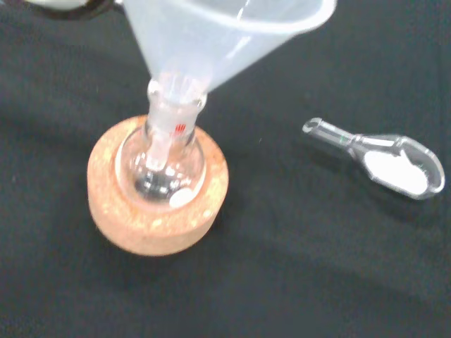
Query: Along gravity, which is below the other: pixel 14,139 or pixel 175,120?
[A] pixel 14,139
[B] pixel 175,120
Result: A
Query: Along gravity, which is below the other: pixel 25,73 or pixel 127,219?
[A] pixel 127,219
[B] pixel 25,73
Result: B
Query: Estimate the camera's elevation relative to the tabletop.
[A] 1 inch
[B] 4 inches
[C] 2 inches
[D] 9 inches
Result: D
